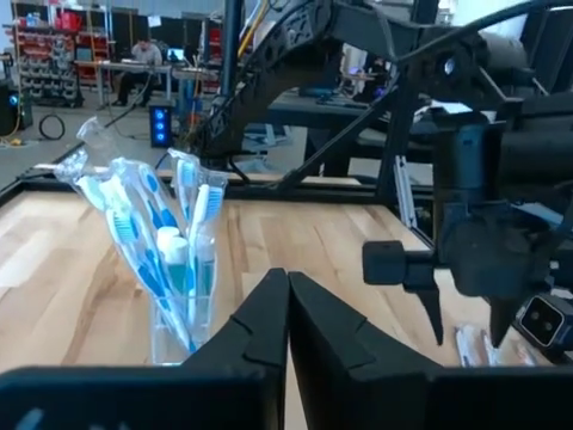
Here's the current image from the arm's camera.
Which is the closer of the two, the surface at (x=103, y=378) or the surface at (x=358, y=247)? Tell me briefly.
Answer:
The surface at (x=103, y=378) is in front.
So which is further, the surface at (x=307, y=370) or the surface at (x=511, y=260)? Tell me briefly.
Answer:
The surface at (x=511, y=260) is further away.
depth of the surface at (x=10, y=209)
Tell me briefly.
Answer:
23.2 inches or so.
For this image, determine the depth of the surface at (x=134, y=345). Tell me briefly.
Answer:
Depth: 14.5 inches.
